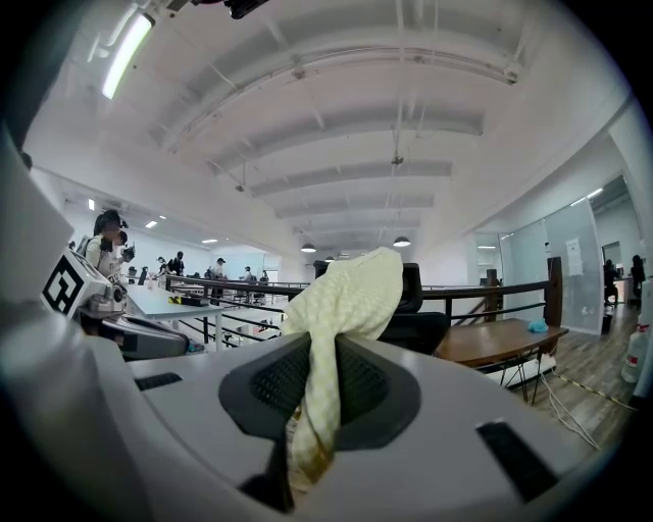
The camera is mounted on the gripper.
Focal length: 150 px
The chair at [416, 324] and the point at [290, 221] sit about 5.88 meters from each other.
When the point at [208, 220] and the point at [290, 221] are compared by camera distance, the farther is the point at [290, 221].
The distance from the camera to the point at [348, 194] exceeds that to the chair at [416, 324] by 3.94 meters.
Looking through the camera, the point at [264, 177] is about 3.69 meters away.
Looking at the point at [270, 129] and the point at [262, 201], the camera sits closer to the point at [270, 129].
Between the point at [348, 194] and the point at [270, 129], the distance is 2.68 meters.
